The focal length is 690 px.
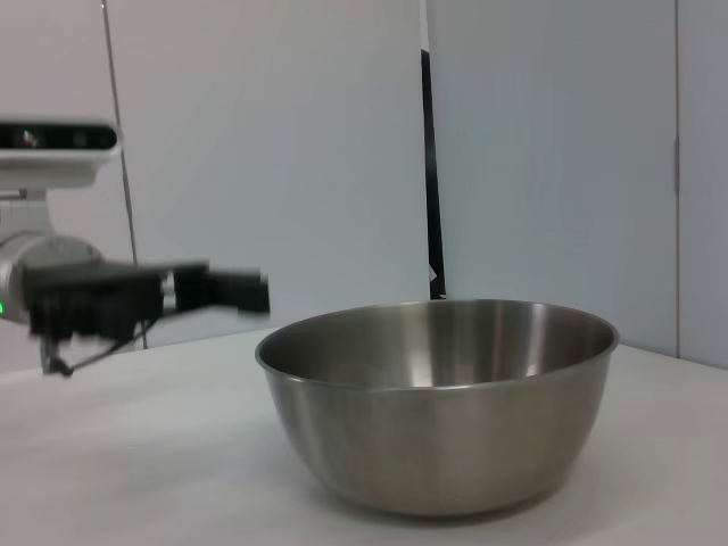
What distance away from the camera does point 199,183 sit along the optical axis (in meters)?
0.835

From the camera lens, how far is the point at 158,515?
1.358ft

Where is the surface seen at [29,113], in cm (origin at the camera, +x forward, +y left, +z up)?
(73.7, 36.3, 17.1)

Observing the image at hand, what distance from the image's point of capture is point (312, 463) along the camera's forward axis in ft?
1.281

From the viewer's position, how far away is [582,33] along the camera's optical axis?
0.697 meters

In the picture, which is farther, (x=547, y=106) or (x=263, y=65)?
(x=263, y=65)

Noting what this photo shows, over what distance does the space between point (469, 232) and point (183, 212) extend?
37.3 centimetres

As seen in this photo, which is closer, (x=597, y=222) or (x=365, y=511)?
(x=365, y=511)

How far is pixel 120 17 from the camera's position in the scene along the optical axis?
765 millimetres

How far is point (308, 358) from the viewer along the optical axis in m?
0.483

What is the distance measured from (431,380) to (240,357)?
1.014 feet

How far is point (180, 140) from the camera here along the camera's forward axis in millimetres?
816

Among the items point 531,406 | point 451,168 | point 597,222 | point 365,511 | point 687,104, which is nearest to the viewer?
point 531,406

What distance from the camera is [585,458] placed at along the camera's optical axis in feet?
1.497

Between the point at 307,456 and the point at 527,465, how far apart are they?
0.120 metres

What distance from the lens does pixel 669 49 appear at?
2.008 feet

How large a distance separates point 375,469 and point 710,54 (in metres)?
0.456

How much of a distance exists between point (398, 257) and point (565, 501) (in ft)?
1.978

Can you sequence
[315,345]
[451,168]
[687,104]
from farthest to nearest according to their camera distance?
[451,168] > [687,104] > [315,345]

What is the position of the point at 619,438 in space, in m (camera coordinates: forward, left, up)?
(0.487, -0.174, -0.115)

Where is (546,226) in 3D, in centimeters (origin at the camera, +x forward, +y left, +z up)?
(79.3, -20.1, 5.5)

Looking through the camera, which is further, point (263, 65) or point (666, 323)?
point (263, 65)

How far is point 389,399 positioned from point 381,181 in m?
0.645
